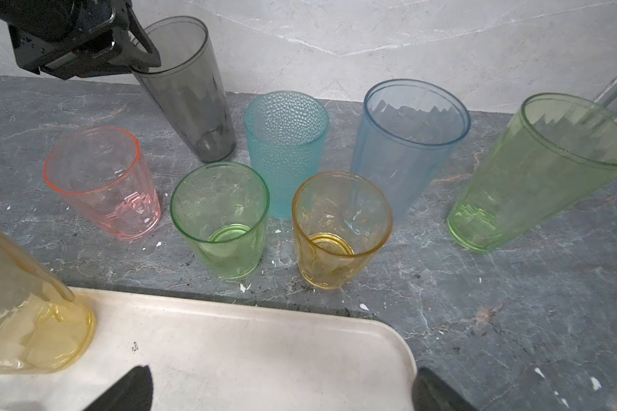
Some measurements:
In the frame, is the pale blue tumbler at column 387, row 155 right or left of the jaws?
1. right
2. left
1
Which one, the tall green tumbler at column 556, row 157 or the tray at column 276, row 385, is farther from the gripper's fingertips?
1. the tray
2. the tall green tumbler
2
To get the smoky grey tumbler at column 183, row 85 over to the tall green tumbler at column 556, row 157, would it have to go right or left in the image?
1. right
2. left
1
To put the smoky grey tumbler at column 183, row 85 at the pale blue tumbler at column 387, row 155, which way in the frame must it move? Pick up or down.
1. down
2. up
1
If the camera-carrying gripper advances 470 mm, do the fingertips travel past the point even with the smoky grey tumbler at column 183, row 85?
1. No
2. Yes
2
